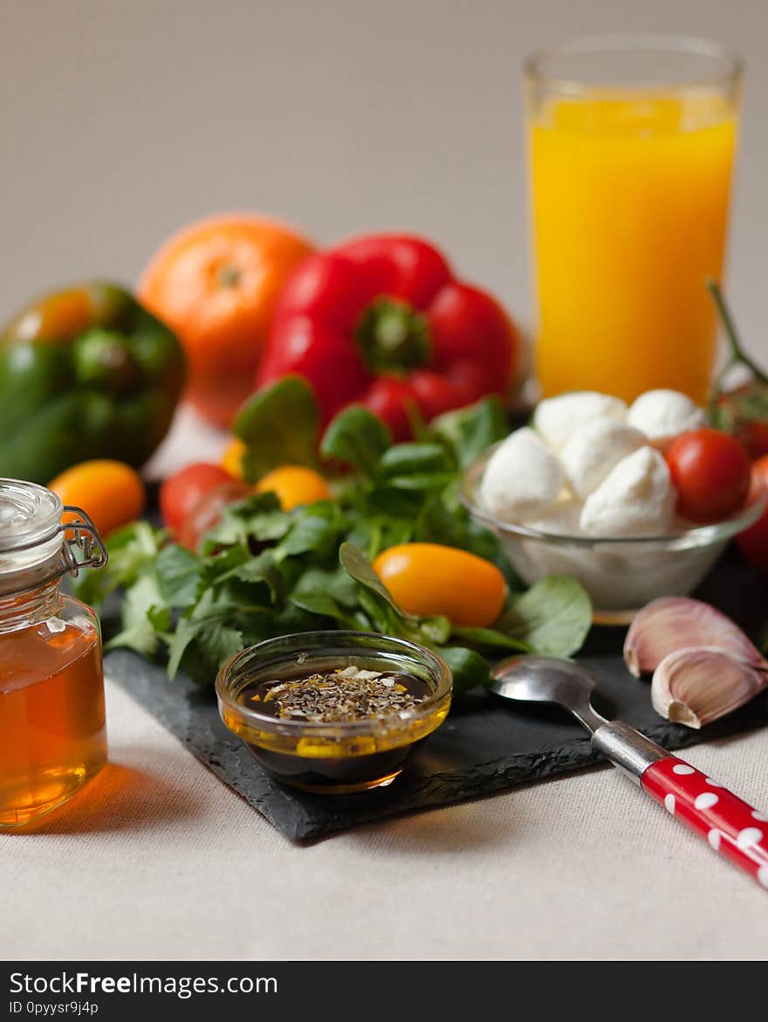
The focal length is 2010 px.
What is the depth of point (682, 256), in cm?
71.4
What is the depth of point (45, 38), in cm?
104.4
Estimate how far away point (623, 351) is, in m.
0.732
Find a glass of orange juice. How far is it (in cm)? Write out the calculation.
Location: (629, 209)
Edges: (623, 396), (638, 37)
Apparent span = √((638 - 623)² + (396 - 37)²) = 359 px
Physical span ≈ 12.8 cm
Depth = focal length · physical span / apparent span = 2010 · 12.8 / 359 = 71.7 cm
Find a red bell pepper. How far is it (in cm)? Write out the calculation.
Location: (389, 332)
Edges: (275, 312), (520, 355)
Apparent span = √((520 - 275)² + (355 - 312)²) = 249 px
Physical span ≈ 9.1 cm
Depth = focal length · physical span / apparent span = 2010 · 9.1 / 249 = 73.5 cm
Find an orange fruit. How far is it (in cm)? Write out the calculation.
Location: (222, 301)
Edges: (203, 416), (234, 214)
Apparent span = √((234 - 203)² + (416 - 214)²) = 204 px
Physical span ≈ 8.0 cm
Depth = focal length · physical span / apparent span = 2010 · 8.0 / 204 = 78.8 cm
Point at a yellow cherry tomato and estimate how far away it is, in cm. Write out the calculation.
Location: (442, 583)
Edges: (373, 561), (504, 601)
Apparent span = √((504 - 373)² + (601 - 561)²) = 137 px
Physical span ≈ 3.8 cm
Depth = focal length · physical span / apparent span = 2010 · 3.8 / 137 = 55.8 cm
